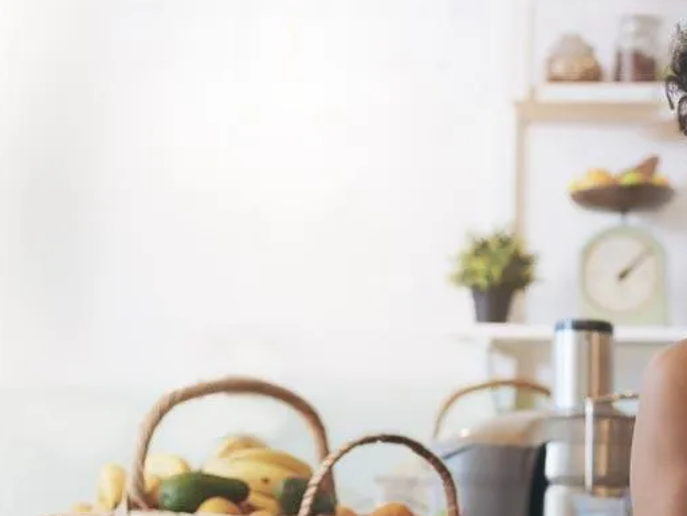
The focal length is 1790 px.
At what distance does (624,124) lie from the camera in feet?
11.9

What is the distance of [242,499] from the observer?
1.93 metres

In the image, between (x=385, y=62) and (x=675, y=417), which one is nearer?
(x=675, y=417)

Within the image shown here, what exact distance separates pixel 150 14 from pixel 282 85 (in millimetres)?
319

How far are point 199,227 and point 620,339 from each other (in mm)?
915

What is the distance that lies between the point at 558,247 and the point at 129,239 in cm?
89

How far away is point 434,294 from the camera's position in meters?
3.69

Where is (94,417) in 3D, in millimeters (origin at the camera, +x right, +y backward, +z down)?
(-518, -3727, 331)

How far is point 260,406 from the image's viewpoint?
12.1 feet

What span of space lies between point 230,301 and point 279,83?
47 cm

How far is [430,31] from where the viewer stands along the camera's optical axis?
3743mm

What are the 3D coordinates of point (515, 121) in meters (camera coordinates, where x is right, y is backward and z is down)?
(0.35, -3.63, -0.28)

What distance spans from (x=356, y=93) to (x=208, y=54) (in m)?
0.32

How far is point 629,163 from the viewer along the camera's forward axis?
3642mm

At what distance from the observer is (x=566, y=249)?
3.63 metres

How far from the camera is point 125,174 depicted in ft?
12.3

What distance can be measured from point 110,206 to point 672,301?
1.18m

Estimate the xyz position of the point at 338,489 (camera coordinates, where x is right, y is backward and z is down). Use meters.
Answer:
(-0.01, -3.65, 0.47)

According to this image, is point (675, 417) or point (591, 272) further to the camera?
point (591, 272)

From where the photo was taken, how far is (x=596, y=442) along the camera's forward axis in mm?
2329
